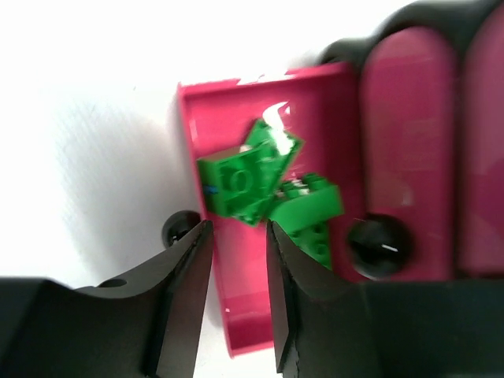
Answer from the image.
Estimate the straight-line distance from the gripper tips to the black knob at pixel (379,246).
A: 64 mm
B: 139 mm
A
